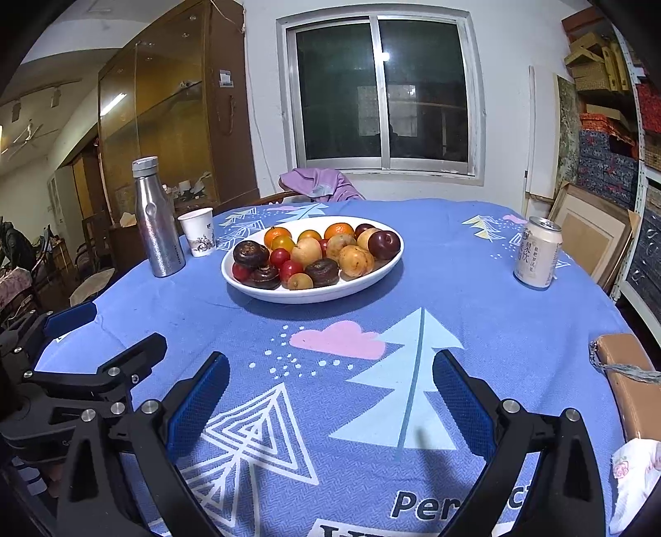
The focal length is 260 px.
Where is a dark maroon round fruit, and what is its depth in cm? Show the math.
Location: (384, 245)
Opposite edges: (367, 245), (400, 245)
Apparent span = 400 - 367 = 33 px
Real span: about 4.0 cm
Distance = focal length * real span / apparent span = 260 * 4.0 / 33 = 31.5 cm
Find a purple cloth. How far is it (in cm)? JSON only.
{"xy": [317, 183], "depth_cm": 117.8}
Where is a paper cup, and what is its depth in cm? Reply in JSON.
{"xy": [196, 222], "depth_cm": 41.9}
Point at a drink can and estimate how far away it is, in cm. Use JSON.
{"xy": [540, 245], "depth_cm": 24.8}
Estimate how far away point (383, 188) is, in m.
1.402
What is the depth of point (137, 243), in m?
1.264
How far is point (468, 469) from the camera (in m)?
0.115
